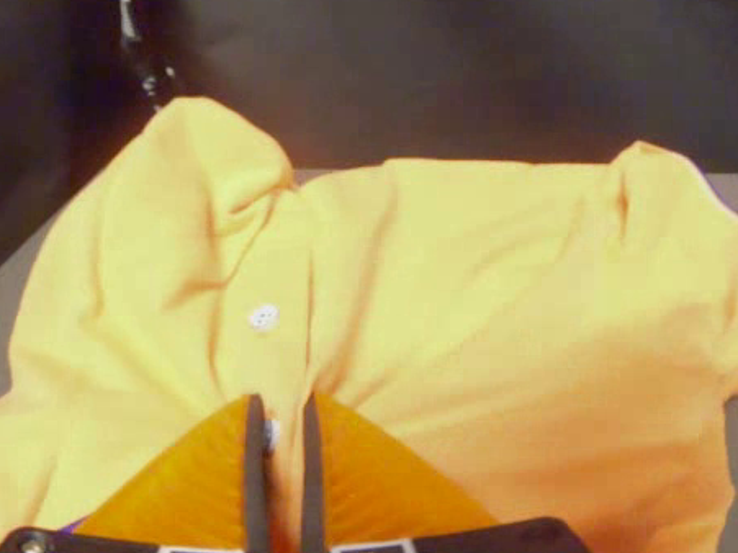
camera-to-surface at (7, 182) distance	30 cm.
nearer of the surface at (727, 8) and the surface at (246, 442)	The surface at (246, 442).
the surface at (668, 116) depth (from camera)	43 cm.
the surface at (413, 43) observed depth	44 cm.
